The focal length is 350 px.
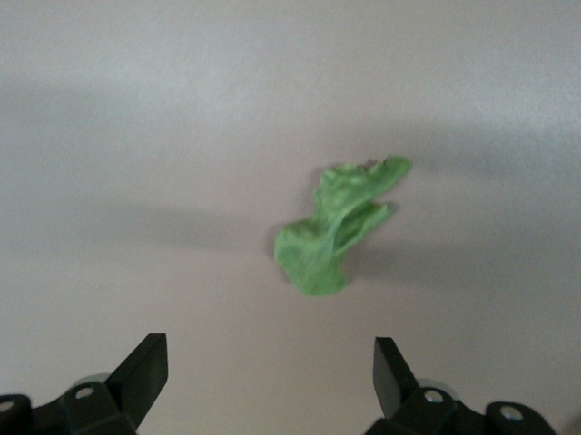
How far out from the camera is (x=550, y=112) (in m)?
0.254

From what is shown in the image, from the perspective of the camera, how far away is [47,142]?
0.294 metres

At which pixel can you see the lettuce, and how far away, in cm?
(339, 226), 26.0 cm

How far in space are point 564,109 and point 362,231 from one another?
0.558 feet

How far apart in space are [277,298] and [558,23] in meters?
0.294

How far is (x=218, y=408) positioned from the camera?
0.362 m

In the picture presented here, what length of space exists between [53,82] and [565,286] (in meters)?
0.452

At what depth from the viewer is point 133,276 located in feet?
1.066

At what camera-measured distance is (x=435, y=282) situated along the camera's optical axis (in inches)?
11.83

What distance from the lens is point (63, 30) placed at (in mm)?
267

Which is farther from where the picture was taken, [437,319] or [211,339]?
[211,339]

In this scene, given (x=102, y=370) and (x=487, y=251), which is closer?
(x=487, y=251)

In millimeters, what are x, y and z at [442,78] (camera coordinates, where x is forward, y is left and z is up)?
(254, -108, 104)

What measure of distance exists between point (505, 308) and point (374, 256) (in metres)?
0.123

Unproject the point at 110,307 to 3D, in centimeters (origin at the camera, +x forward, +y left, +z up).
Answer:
(33.8, 17.7, -8.3)

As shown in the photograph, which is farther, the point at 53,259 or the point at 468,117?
the point at 53,259

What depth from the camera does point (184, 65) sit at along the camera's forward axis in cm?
26.7

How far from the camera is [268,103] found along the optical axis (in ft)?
0.885
